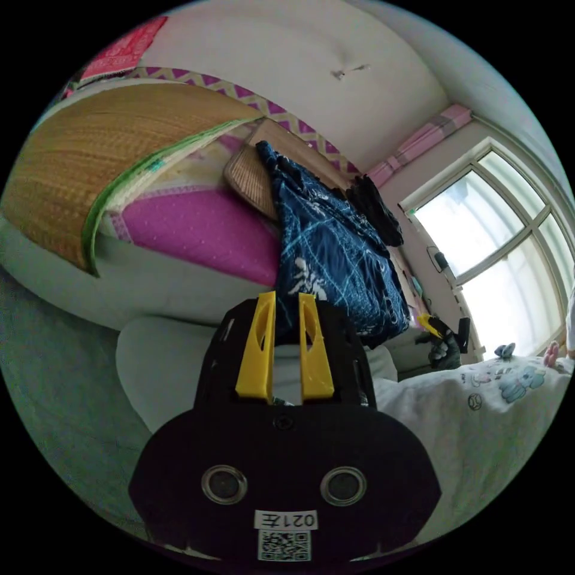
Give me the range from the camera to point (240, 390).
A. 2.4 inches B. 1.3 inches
A. 2.4 inches
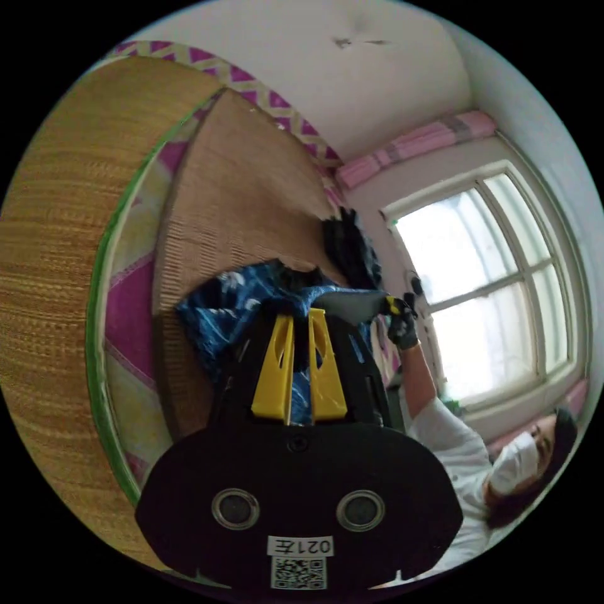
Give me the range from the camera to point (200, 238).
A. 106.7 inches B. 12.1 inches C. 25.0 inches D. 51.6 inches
B. 12.1 inches
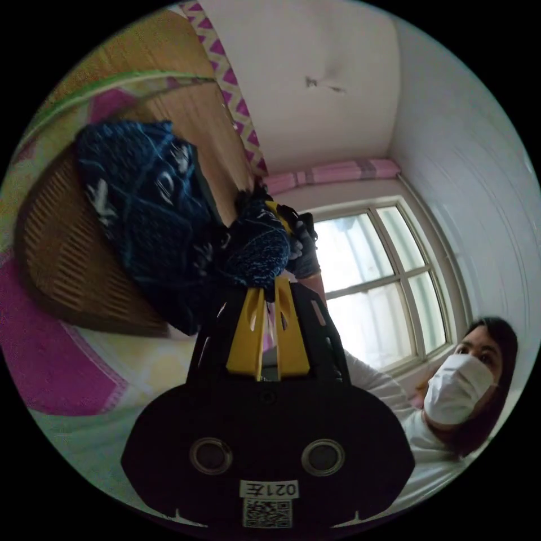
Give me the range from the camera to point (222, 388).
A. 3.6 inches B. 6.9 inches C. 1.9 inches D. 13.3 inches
C. 1.9 inches
